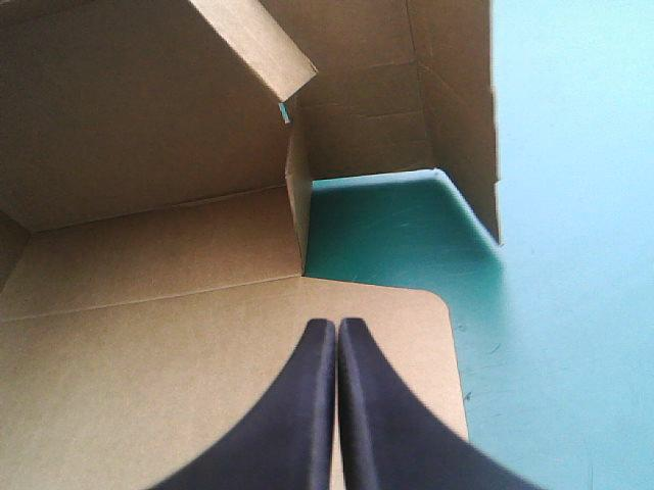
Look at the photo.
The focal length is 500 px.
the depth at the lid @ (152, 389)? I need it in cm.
31 centimeters
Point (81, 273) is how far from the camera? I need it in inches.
16 inches
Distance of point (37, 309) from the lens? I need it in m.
0.38 meters
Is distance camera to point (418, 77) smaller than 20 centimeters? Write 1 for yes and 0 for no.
0
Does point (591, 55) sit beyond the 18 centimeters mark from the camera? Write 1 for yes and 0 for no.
1
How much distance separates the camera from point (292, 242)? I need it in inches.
14 inches
